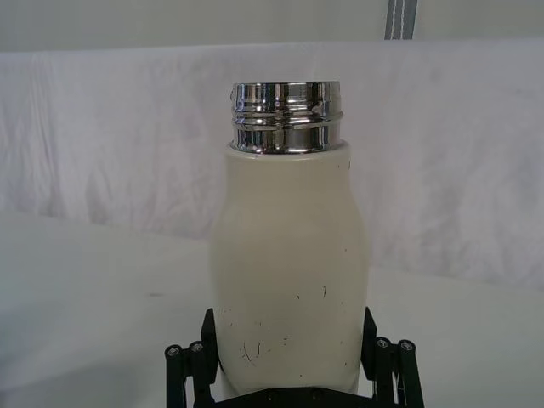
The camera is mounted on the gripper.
Quick one: depth of the surface at (518, 79), in centimetres? Reply in plain English.
From where the picture was taken, the surface at (518, 79) is about 42.2 centimetres away.

distance from the surface at (476, 318) to the surface at (518, 79), in centimetres? Reply in plain English.
Straight-line distance, the surface at (476, 318) to the surface at (518, 79): 30.5 centimetres.

How far is the surface at (476, 318) from where the picture was taken, in centimetres? Reply in plain English.
Looking through the camera, the surface at (476, 318) is about 36.0 centimetres away.

Which one's nearer, the surface at (353, 25) or the surface at (332, 328)? Reply in plain English.
Measured from the camera, the closer of the surface at (353, 25) and the surface at (332, 328) is the surface at (332, 328).

Can you measure the surface at (332, 328) to the surface at (353, 25), in centimetres? Reply in plain English.
The 3D distance between the surface at (332, 328) and the surface at (353, 25) comes to 68.7 centimetres.

